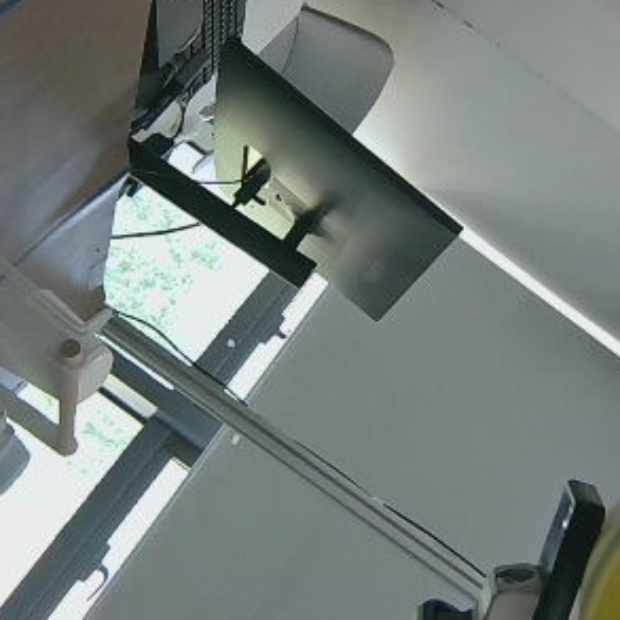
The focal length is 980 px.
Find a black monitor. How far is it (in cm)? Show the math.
Location: (318, 206)
Endpoints: (214, 131), (405, 289)
Size in pixels = sqrt((405 - 214)**2 + (289 - 131)**2) = 248 px
True size ~ 31.0 cm
Distance from the camera = focal length * true size / size in pixels = 980 * 31.0 / 248 = 122.5 cm
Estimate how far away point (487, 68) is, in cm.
244.3
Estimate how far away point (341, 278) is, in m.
1.353
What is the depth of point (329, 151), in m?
1.054
